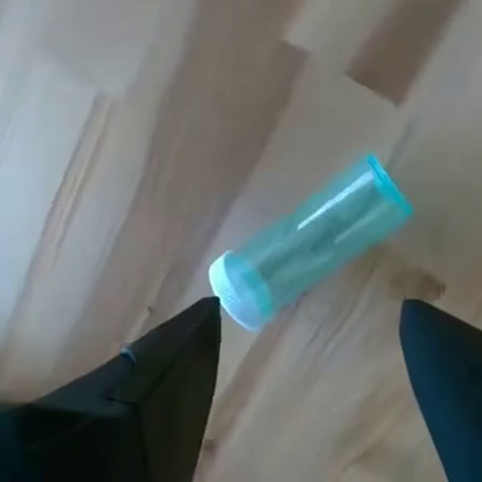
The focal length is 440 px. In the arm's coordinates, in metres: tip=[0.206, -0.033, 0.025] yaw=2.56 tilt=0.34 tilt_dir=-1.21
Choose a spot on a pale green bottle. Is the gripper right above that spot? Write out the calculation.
Pale green bottle: pixel (309, 241)
Going straight down, the gripper lands at: (341, 286)
Offset right in the picture ≈ -0.008 m
Offset up in the picture ≈ 0.016 m
Picture right, in the arm's axes = (cos(yaw), sin(yaw)) = (cos(2.56), sin(2.56)) = (-0.836, 0.549)
Picture up, in the arm's axes = (-sin(yaw), cos(yaw)) = (-0.549, -0.836)
Move = offset right × picture right + offset up × picture up = -0.008 × (-0.836, 0.549) + 0.016 × (-0.549, -0.836) = (-0.002, -0.018) m
Target = tip + move = (0.206, -0.033) + (-0.002, -0.018) = (0.204, -0.051) m
Length of the move = √((-0.002)² + (-0.018)²) = 0.018 m
Lined up (within 0.02 m)? 0.018 < 0.02, so yes
